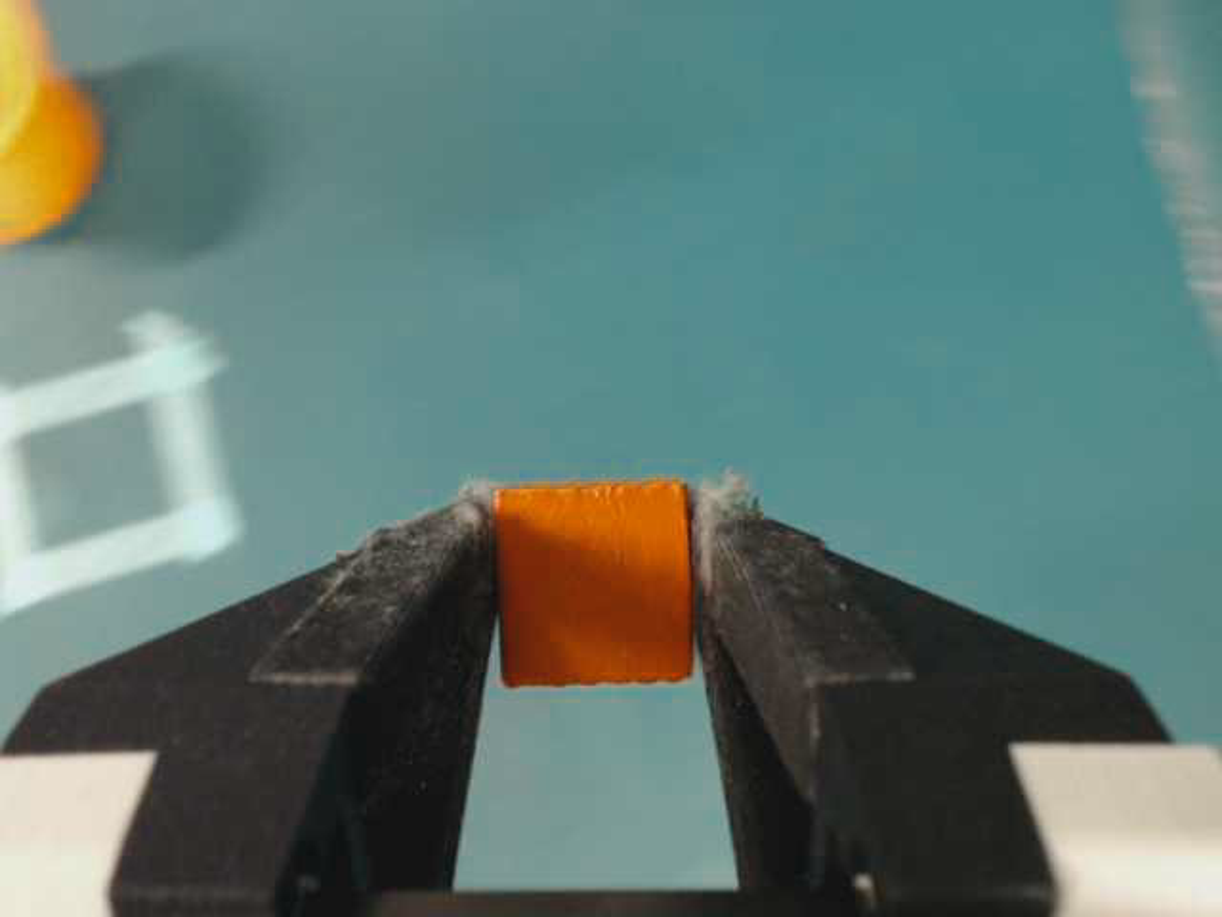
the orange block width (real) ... 0.9 inches
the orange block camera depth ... 5.5 inches
